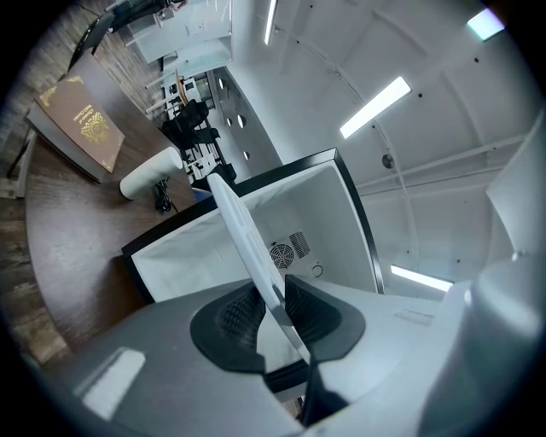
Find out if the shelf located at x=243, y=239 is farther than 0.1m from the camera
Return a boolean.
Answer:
false
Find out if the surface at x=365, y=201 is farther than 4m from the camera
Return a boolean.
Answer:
false
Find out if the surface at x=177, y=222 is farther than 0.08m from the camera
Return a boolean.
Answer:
true
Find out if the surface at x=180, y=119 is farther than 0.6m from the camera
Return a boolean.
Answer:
true
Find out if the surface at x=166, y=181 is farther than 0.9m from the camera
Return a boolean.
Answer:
false
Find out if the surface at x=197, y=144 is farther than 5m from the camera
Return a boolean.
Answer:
false
